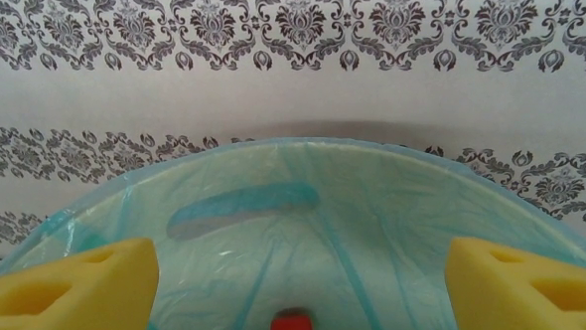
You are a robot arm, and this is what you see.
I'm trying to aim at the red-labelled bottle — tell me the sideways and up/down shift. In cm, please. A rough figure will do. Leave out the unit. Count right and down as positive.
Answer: -1, +19
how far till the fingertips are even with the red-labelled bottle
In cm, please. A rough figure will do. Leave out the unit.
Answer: 11
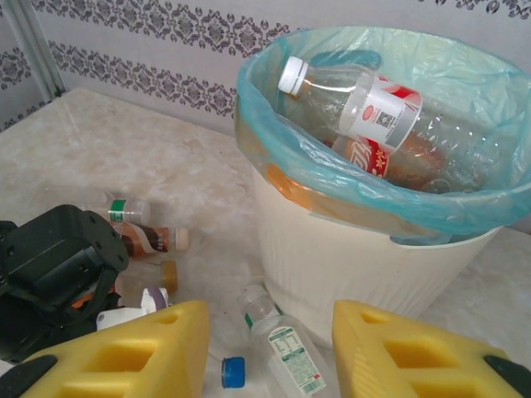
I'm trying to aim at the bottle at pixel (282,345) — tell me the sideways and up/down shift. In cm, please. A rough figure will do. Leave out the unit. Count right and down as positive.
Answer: +1, +25
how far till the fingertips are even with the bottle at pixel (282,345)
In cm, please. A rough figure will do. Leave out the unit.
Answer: 20
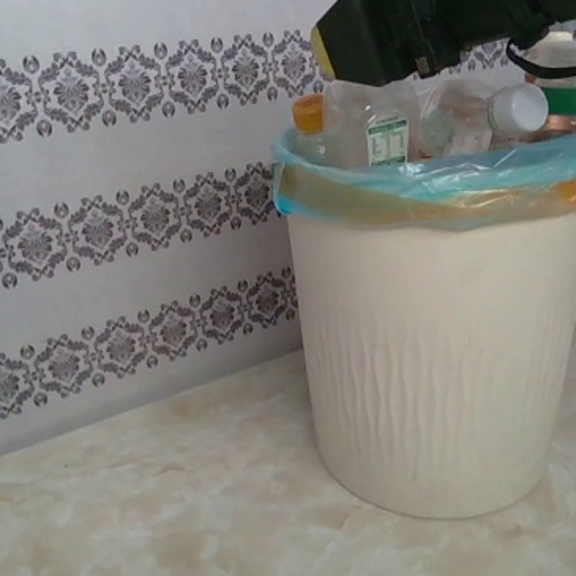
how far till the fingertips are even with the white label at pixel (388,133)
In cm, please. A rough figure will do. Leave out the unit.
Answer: 36
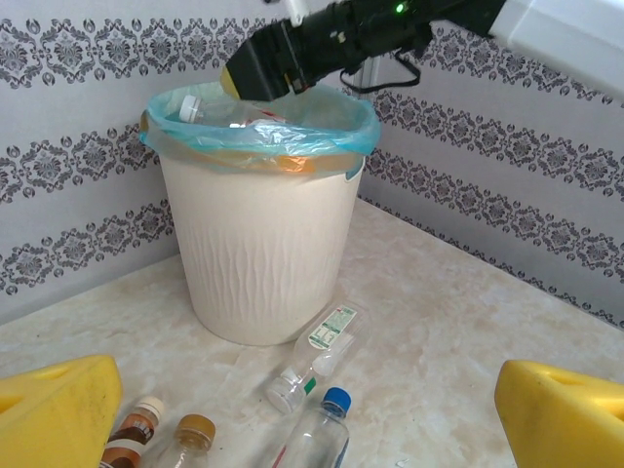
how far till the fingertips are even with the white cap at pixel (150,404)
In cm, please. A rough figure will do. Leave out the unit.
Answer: 22
